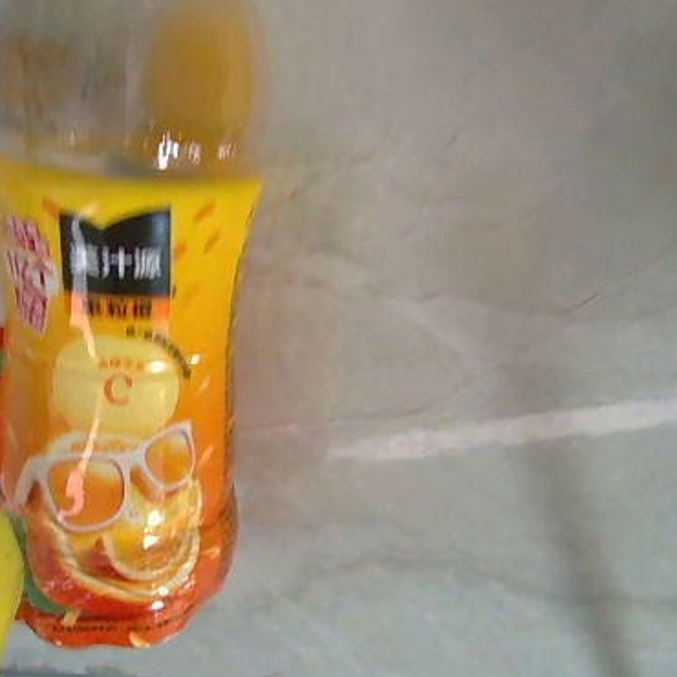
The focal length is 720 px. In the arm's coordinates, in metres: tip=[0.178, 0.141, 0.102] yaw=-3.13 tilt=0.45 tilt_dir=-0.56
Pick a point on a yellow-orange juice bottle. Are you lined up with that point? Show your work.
Yellow-orange juice bottle: pixel (121, 44)
Going straight down, the gripper lands at: (516, 336)
Error right in the image ≈ -0.081 m
Error up in the image ≈ 0.070 m
Image right, in the arm's axes = (cos(yaw), sin(yaw)) = (cos(-3.13), sin(-3.13)) = (-1.000, -0.012)
Image up, in the arm's axes = (-sin(yaw), cos(yaw)) = (0.012, -1.000)
Move = error right × image right + error up × image up = -0.081 × (-1.000, -0.012) + 0.070 × (0.012, -1.000) = (0.082, -0.069) m
New position = tip + move = (0.178, 0.141) + (0.082, -0.069) = (0.260, 0.072) m
Length of the move = √(0.082² + (-0.069)²) = 0.107 m
Lined up (within 0.02 m)? 0.107 ≥ 0.02, so no
